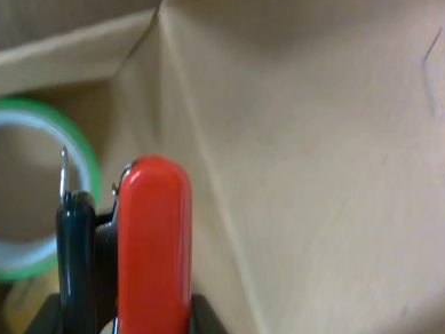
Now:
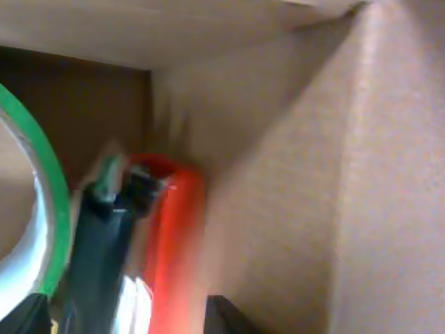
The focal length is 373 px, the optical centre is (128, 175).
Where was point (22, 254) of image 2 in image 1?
hidden
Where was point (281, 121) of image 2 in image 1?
[166, 72]
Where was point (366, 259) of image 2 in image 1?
[214, 113]
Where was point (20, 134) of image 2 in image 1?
[58, 126]
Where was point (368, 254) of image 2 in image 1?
[215, 111]
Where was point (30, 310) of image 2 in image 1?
on the gripper
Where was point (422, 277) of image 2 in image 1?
[249, 114]
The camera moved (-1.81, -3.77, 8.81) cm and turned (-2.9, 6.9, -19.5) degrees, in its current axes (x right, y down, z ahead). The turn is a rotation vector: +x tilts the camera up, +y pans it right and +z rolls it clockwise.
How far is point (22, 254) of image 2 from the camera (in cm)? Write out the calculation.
In image 1: hidden, so can't triangulate
Estimated depth ≈ 12.6 cm
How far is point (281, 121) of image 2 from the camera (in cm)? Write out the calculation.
In image 1: (166, 72)
Lens distortion: small
With the camera's turn undone = (166, 72) rotated by (2.9, -6.9, 19.5) degrees = (157, 64)
Disparity in x = 157 − 281 = -124 px
Pixels from centre = 157 − 128 = 29 px
Depth = (focal length × move right − pixels from centre × move ahead) / disparity = (373 × (-1.81) − 29 × 8.81) / (-124) = (-675.13 − 255.49) / (-124) = -930.62 / (-124) = 7.5 cm
